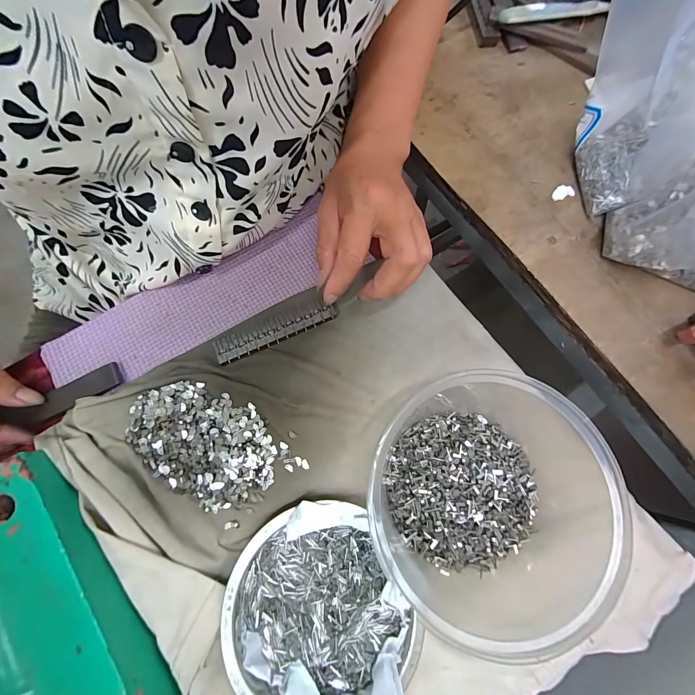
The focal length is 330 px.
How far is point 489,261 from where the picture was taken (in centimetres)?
32.1

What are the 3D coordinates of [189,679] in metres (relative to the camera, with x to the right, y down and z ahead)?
(-0.091, 0.191, 0.190)

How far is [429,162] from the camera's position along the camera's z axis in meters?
0.29

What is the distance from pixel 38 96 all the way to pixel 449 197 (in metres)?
0.27

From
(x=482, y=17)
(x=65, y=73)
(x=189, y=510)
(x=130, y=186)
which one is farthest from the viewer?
(x=482, y=17)

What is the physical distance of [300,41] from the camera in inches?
6.08

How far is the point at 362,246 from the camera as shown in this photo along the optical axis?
0.21 metres

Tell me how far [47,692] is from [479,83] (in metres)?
0.53

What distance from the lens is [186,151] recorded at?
0.596 ft

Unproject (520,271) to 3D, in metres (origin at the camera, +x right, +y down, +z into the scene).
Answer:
(0.143, -0.063, 0.273)

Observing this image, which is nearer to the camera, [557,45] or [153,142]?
[153,142]

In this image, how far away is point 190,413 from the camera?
0.806ft

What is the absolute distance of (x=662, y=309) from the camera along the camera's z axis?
0.26m

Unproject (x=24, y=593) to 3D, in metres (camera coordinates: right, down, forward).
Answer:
(-0.176, 0.134, 0.180)

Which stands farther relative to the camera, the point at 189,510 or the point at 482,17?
the point at 482,17

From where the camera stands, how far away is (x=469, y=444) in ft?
0.78

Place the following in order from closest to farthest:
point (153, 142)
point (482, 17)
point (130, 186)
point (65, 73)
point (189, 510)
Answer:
point (65, 73) < point (153, 142) < point (130, 186) < point (189, 510) < point (482, 17)

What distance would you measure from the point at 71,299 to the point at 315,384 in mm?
294

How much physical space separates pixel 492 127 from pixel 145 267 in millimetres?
328

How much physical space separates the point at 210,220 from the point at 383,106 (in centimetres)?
15.5

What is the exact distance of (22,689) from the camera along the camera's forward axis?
6.46 inches

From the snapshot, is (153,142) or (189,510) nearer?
(153,142)

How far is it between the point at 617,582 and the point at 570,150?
0.33 meters
